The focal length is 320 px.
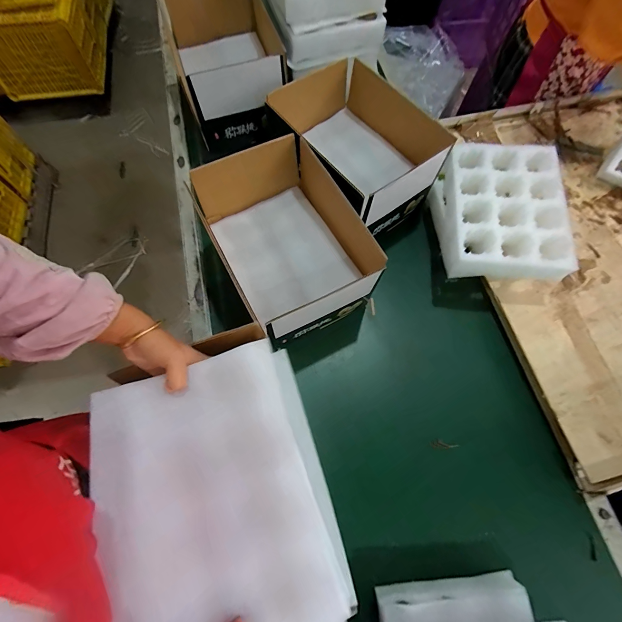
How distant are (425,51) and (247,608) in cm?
187.4

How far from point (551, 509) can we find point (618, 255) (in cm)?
54.0

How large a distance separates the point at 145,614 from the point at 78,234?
2041 millimetres

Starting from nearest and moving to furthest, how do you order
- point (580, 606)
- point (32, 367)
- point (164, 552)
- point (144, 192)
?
point (164, 552) → point (580, 606) → point (32, 367) → point (144, 192)

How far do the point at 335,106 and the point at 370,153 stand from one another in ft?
0.648

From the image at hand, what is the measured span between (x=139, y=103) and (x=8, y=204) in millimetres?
900

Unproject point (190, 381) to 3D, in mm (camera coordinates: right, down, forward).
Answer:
(-141, 83, 379)

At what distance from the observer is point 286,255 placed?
0.653 metres

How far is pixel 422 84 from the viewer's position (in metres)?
1.408

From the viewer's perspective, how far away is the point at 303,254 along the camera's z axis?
0.644 m

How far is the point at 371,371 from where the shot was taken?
0.666m

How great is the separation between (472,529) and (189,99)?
101.5 cm

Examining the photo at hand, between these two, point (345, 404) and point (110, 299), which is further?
point (345, 404)

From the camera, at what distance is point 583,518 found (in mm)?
554

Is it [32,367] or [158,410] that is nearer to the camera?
[158,410]

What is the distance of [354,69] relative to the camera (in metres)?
0.714

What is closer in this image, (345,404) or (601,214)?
(345,404)

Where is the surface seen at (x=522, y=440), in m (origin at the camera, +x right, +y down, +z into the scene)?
(0.392, 0.240, 0.601)

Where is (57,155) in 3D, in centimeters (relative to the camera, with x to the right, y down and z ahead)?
(-134.9, -82.7, 172.6)

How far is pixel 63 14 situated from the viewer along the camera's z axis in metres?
1.454

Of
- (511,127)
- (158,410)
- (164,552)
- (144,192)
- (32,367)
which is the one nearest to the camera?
(164,552)

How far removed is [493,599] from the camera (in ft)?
1.536

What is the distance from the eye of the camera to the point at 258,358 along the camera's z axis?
38.3cm
